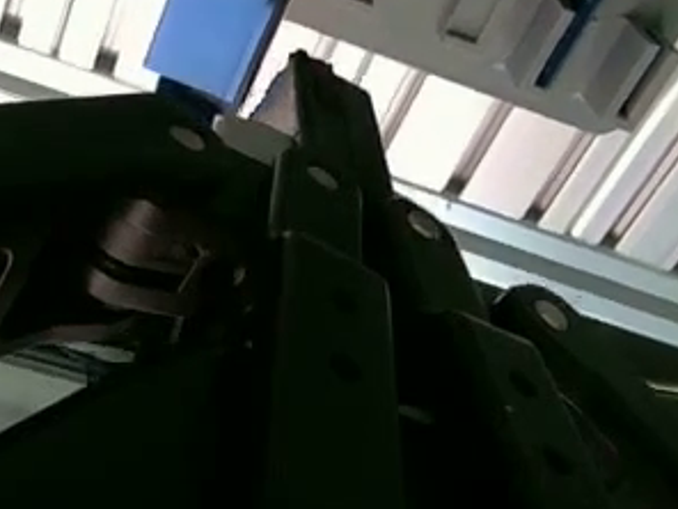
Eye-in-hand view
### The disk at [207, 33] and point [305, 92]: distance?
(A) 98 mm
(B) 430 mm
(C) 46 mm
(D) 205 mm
C

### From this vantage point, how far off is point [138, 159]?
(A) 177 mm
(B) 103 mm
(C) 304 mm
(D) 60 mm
B

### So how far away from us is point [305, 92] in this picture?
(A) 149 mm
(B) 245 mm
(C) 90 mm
A

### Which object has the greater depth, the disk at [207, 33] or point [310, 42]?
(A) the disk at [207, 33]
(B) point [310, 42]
B

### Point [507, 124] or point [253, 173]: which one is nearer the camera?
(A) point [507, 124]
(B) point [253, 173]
B

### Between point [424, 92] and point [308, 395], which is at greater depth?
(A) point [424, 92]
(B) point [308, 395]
A

